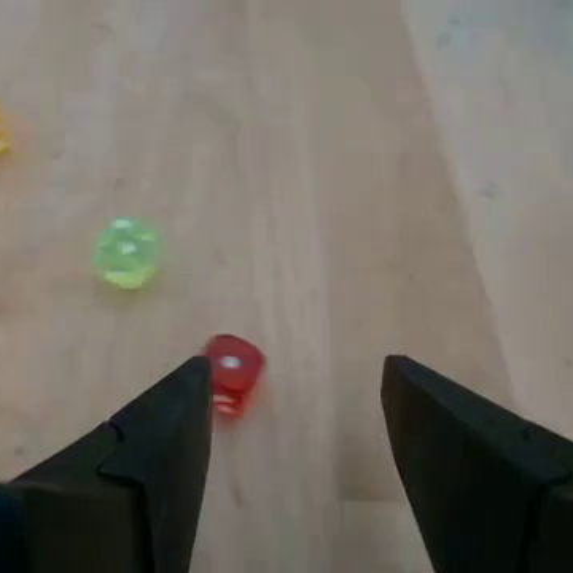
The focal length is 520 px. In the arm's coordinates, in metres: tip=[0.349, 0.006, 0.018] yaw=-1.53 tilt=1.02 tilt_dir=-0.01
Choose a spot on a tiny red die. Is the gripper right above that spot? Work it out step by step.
Tiny red die: pixel (236, 382)
Going straight down, the gripper lands at: (284, 409)
Gap right in the picture ≈ -0.012 m
Gap up in the picture ≈ 0.002 m
Picture right, in the arm's axes = (cos(yaw), sin(yaw)) = (cos(-1.53), sin(-1.53)) = (0.041, -0.999)
Picture up, in the arm's axes = (-sin(yaw), cos(yaw)) = (0.999, 0.041)
Move = gap right × picture right + gap up × picture up = -0.012 × (0.041, -0.999) + 0.002 × (0.999, 0.041) = (0.002, 0.012) m
Goal = tip + move = (0.349, 0.006) + (0.002, 0.012) = (0.351, 0.018) m
Distance to move = √(0.002² + 0.012²) = 0.012 m
Lined up (within 0.02 m)? 0.012 < 0.02, so yes
